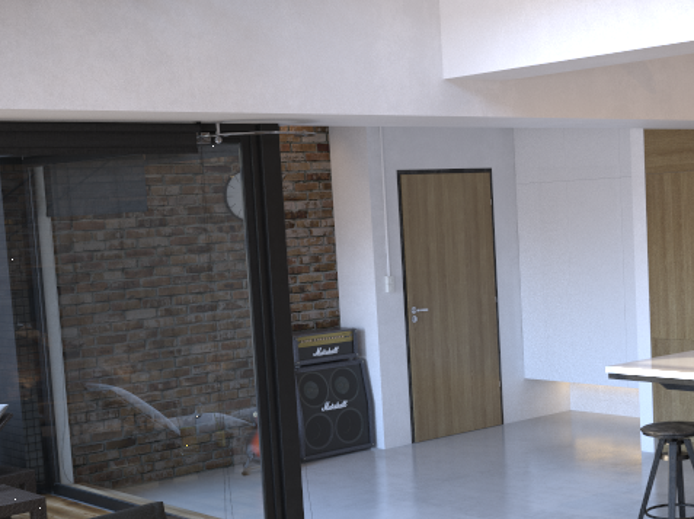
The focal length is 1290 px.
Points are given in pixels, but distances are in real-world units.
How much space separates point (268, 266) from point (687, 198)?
12.3 ft

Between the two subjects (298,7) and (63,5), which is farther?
(298,7)

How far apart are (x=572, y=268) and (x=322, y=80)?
5.08 metres

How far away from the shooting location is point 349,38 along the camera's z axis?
5.74m

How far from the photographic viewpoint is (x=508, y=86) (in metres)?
6.33

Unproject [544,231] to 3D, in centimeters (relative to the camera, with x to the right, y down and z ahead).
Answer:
(162, -23, 1050)

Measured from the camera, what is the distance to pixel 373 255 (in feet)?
32.2

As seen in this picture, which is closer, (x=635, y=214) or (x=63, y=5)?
(x=63, y=5)

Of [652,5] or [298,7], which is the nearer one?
[652,5]

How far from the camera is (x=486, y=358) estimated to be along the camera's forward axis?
10516mm

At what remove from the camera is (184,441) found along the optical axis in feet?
19.7

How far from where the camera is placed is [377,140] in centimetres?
985

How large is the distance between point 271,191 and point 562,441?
176 inches

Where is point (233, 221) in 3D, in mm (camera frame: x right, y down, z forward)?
(-516, -170, 6074)

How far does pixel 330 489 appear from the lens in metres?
8.56

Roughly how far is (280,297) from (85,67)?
1571 mm

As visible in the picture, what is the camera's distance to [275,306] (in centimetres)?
610

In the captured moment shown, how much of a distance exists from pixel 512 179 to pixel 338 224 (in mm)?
1604

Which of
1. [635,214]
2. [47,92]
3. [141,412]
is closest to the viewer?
[47,92]

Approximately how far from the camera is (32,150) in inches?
211

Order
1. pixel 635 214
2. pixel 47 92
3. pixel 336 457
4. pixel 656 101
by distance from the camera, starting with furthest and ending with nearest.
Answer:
pixel 336 457 > pixel 635 214 > pixel 656 101 > pixel 47 92

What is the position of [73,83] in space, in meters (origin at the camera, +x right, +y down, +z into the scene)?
(-1.00, -0.64, 4.96)

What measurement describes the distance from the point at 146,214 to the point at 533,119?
2.04 m
